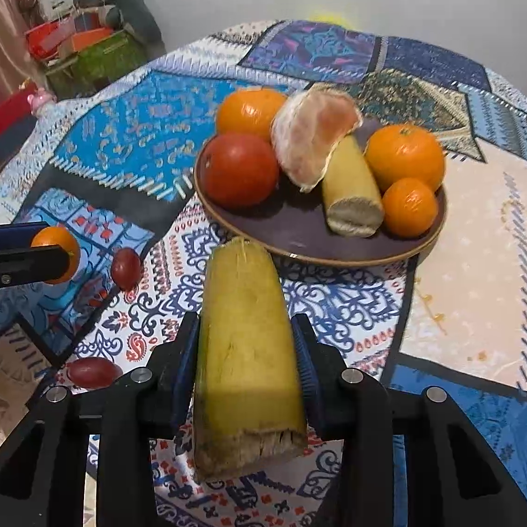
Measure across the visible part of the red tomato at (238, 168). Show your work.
Actual size ≈ 4.5 cm
Opposite edges: (238, 133), (238, 207)
Size in pixels = 207 - 133 = 74 px
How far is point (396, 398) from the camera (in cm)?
6.5
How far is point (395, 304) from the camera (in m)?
0.147
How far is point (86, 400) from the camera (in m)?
0.066
